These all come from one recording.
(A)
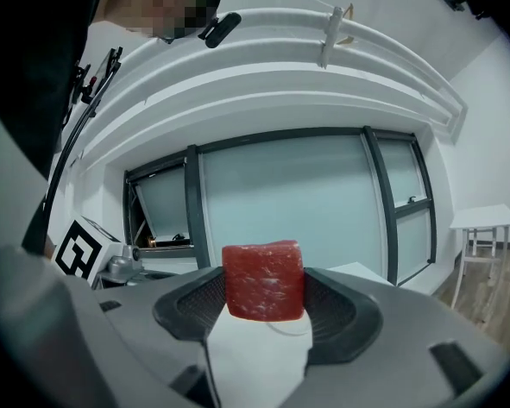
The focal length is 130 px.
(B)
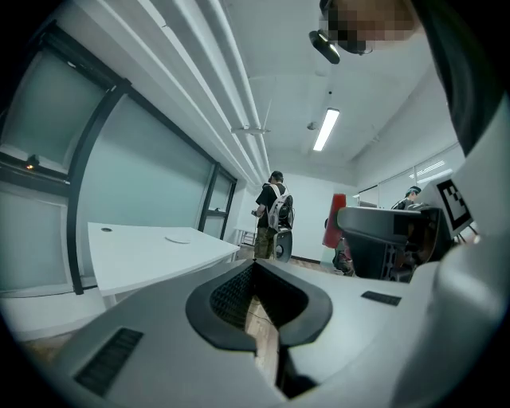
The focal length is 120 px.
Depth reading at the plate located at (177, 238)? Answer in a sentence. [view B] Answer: The range from the camera to the plate located at (177, 238) is 75 cm.
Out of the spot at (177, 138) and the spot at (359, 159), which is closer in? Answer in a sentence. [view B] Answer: Checking the spot at (177, 138) against the spot at (359, 159), the one with less depth is the spot at (177, 138).
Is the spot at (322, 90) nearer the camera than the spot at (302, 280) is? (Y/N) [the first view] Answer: N
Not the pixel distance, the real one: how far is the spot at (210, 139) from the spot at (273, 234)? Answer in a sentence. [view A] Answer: In the real scene, the spot at (210, 139) and the spot at (273, 234) are separated by 94 cm, point to point.
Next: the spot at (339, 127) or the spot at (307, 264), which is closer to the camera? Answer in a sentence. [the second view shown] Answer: Of the two, the spot at (339, 127) and the spot at (307, 264), the one nearest the camera is the spot at (339, 127).
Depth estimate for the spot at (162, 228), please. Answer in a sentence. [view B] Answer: Measured from the camera, the spot at (162, 228) is 86 cm away.
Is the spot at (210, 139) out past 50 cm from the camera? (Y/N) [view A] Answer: Y
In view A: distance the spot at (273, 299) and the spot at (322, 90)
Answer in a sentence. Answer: The spot at (273, 299) and the spot at (322, 90) sit about 125 cm from each other.
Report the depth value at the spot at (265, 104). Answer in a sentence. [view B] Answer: The depth of the spot at (265, 104) is 208 cm.
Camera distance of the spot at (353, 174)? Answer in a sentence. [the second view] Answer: In camera coordinates, the spot at (353, 174) has a depth of 320 cm.
